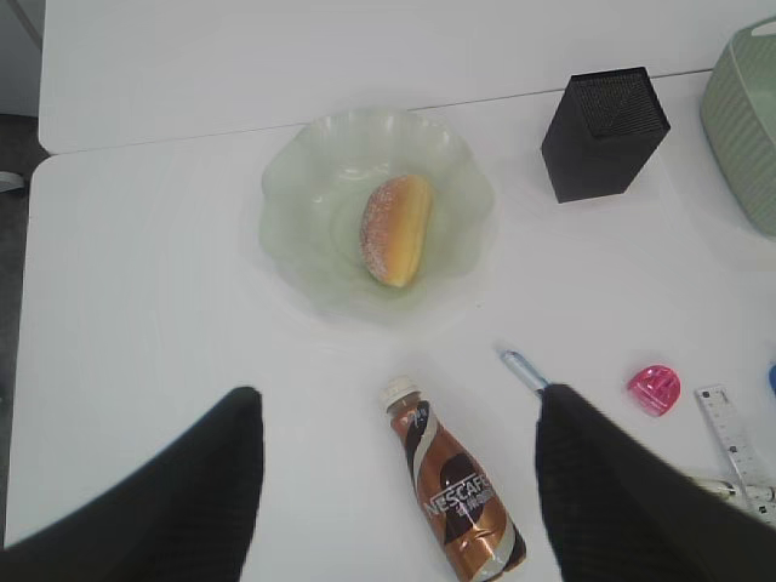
To center on the coffee at [456, 492], the arm must translate right.
The fingertips would draw even with the coffee at [456, 492] after a forward move of twenty-six centimetres.
Seen from the hand camera, aiming at the coffee at [456, 492] calls for a shift down.
